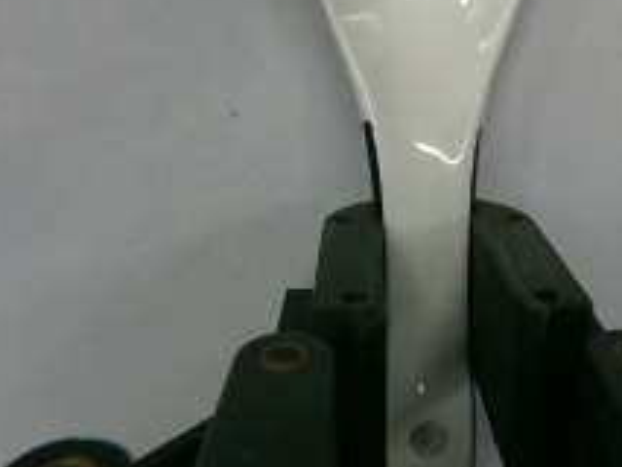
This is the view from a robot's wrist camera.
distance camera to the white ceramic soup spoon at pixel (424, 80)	8.7 cm
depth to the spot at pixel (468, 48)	8.8 cm
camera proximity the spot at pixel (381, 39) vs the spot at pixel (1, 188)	the spot at pixel (381, 39)
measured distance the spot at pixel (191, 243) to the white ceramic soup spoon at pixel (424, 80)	5.1 cm
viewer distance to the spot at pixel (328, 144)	11.2 cm
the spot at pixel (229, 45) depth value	11.4 cm
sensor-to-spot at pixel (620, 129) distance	10.8 cm
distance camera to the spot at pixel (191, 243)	11.4 cm
